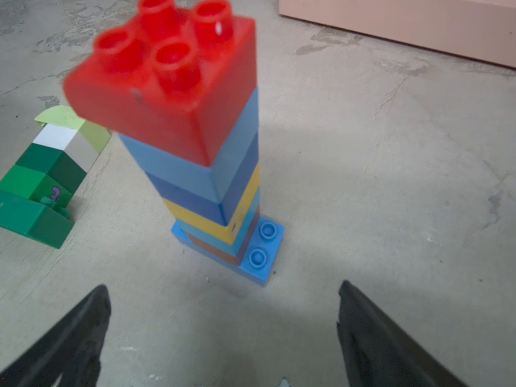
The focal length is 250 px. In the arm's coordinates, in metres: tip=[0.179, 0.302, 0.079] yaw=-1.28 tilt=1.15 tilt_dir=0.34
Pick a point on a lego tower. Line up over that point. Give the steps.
Lego tower: pixel (200, 124)
Going straight down, the gripper lands at: (239, 329)
Offset right in the picture ≈ 0.002 m
Offset up in the picture ≈ 0.018 m
Picture right, in the arm's axes = (cos(yaw), sin(yaw)) = (cos(-1.28), sin(-1.28)) = (0.287, -0.958)
Picture up, in the arm's axes = (-sin(yaw), cos(yaw)) = (0.958, 0.287)
Move = offset right × picture right + offset up × picture up = 0.002 × (0.287, -0.958) + 0.018 × (0.958, 0.287) = (0.018, 0.003) m
Target = tip + move = (0.179, 0.302) + (0.018, 0.003) = (0.197, 0.305) m
Length of the move = √(0.018² + 0.003²) = 0.018 m
Already lined up (within 0.02 m)? 0.018 < 0.02, so yes
